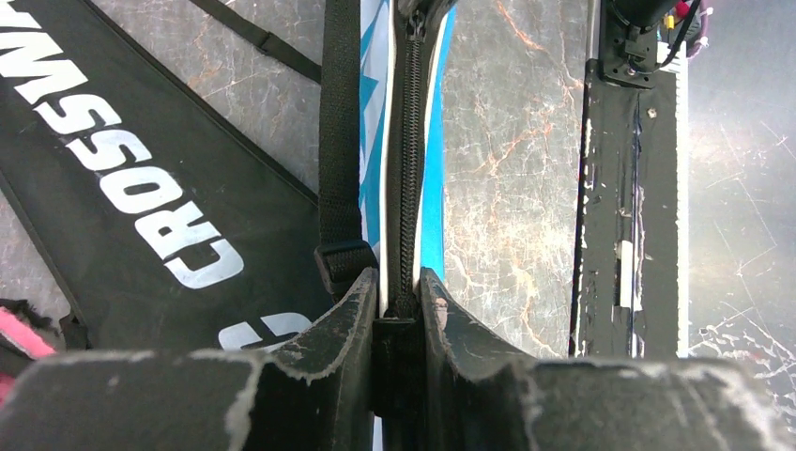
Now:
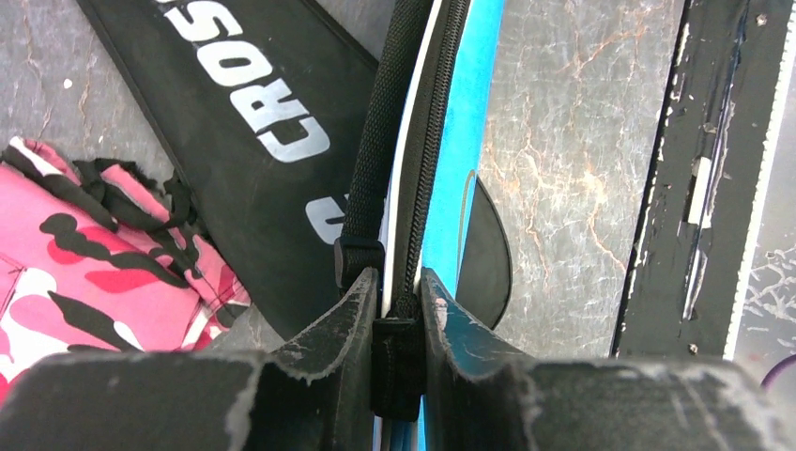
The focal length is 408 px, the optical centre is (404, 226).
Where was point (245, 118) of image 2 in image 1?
[151, 246]
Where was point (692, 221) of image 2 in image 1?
[624, 304]
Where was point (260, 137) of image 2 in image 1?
[167, 264]
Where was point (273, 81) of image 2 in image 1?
[183, 204]
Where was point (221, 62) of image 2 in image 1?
[126, 189]
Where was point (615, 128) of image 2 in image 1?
[536, 220]
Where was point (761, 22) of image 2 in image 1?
[652, 114]
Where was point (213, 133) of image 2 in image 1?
[115, 264]
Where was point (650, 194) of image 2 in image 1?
[579, 282]
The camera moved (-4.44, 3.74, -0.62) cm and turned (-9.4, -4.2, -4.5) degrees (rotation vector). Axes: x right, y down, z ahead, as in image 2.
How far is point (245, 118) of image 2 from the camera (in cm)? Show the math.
In image 1: (151, 246)
Lens distortion: small
Without the rotation = (151, 246) rotated by (9.4, 4.2, 4.5) degrees = (190, 161)
Parallax in x = 190 - 245 = -55 px
Pixels from centre = 190 - 404 = -214 px
Depth = (focal length · move right - pixels from centre · move ahead) / parallax = (408 · (-4.44) - (-214) · (-0.62)) / (-55) = (-1811.52 - 132.68) / (-55) = -1944.2 / (-55) = 35.3 cm
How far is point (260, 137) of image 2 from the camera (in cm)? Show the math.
In image 1: (167, 264)
Lens distortion: small
Without the rotation = (167, 264) rotated by (9.4, 4.2, 4.5) degrees = (205, 180)
Parallax in x = 205 - 260 = -55 px
Pixels from centre = 205 - 404 = -199 px
Depth = (focal length · move right - pixels from centre · move ahead) / parallax = (408 · (-4.44) - (-199) · (-0.62)) / (-55) = (-1811.52 - 123.38) / (-55) = -1934.9 / (-55) = 35.2 cm
